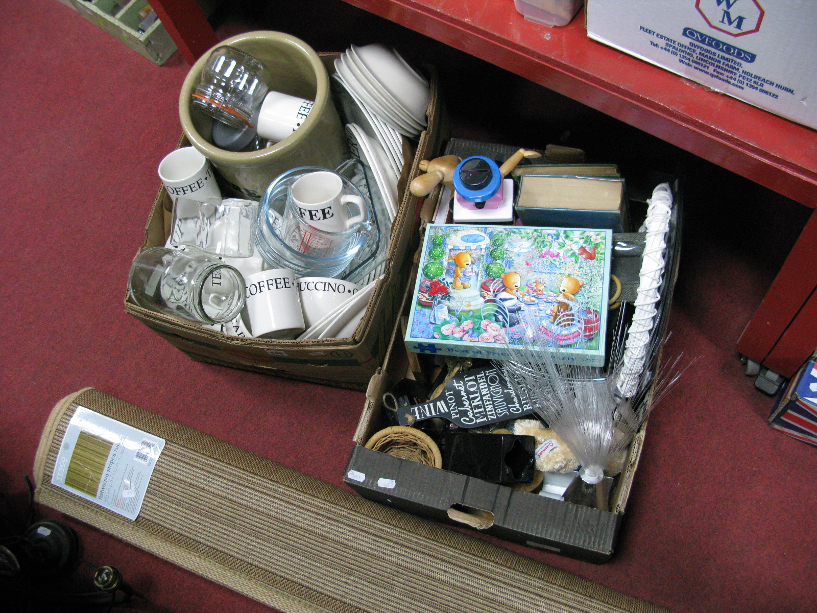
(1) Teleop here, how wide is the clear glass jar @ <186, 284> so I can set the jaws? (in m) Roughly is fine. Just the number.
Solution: 0.1
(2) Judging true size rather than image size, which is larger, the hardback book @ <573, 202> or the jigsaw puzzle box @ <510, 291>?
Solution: jigsaw puzzle box
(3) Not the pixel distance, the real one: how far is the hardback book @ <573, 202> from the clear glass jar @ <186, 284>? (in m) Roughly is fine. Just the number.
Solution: 0.6
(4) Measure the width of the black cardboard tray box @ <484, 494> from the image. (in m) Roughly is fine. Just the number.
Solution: 0.4
